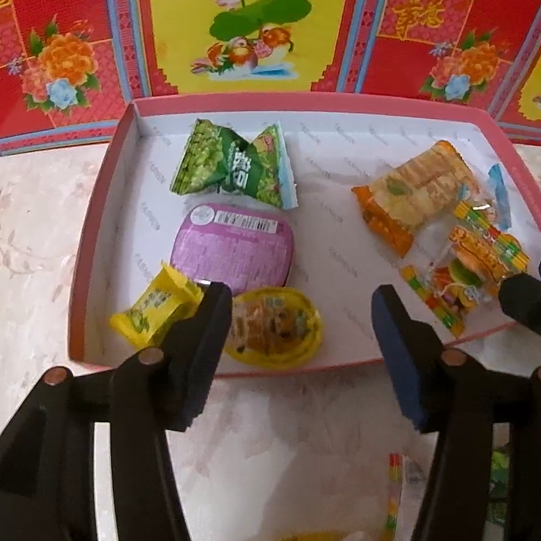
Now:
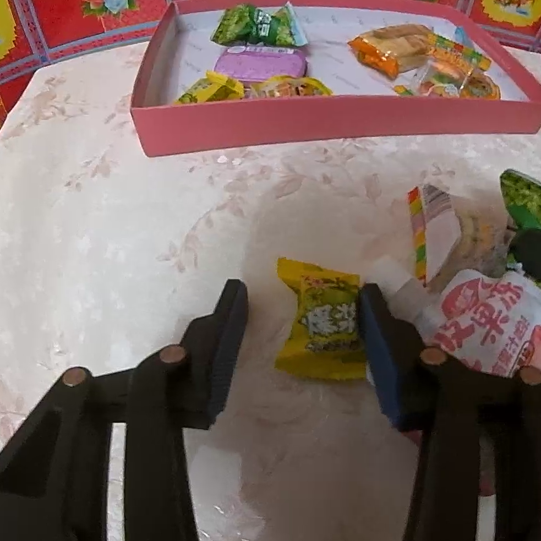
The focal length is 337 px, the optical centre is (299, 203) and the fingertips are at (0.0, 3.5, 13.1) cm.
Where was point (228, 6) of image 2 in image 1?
[200, 115]
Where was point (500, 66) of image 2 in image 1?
[530, 210]
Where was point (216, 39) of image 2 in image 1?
[178, 187]
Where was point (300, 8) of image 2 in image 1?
[296, 113]
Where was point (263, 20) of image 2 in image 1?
[240, 166]
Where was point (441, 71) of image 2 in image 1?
[464, 265]
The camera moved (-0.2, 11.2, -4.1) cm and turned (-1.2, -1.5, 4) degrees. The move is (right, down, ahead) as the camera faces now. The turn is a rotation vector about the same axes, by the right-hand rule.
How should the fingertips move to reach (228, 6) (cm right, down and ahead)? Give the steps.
Match in image 1: (200, 115)
Lens distortion: too large to triangulate
Depth by eye ≈ 26.0 cm
Right of the camera ≈ -6.3 cm
Down from the camera ≈ -17.7 cm
From the fingertips = (right, down, depth) - fingertips = (-6.3, -17.7, 26.0) - (0.0, 3.5, 13.1) = (-6.3, -21.2, 12.9) cm
Between the fingers? no
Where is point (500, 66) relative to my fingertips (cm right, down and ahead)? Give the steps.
Match in image 1: (530, 210)
Lens distortion: too large to triangulate
Depth by eye ≈ 24.1 cm
Right of the camera ≈ 17.8 cm
Down from the camera ≈ -12.1 cm
From the fingertips = (right, down, depth) - fingertips = (17.8, -12.1, 24.1) - (0.0, 3.5, 13.1) = (17.8, -15.6, 11.0) cm
Between the fingers? no
